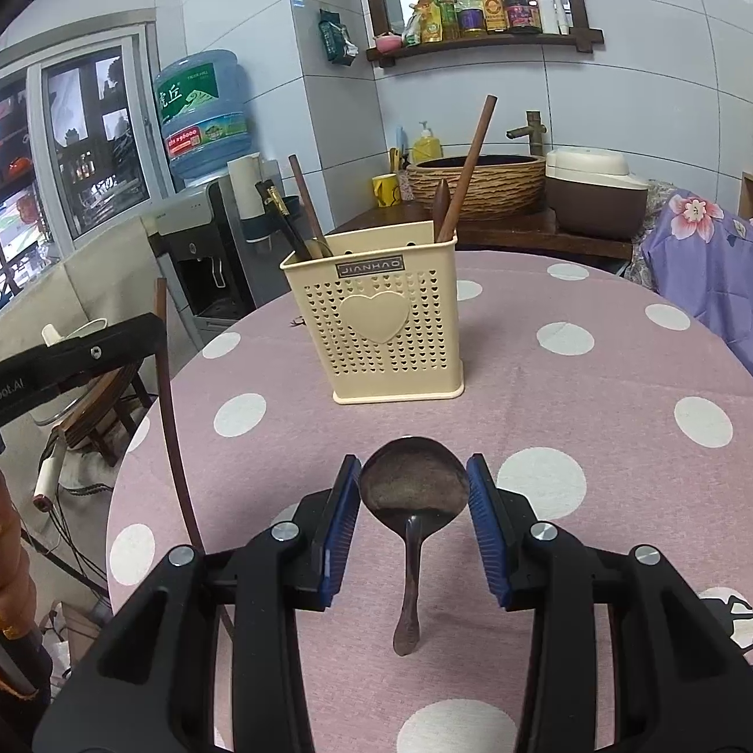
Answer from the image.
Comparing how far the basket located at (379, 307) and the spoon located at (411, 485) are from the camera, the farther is the basket.
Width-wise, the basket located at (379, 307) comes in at 130 mm.
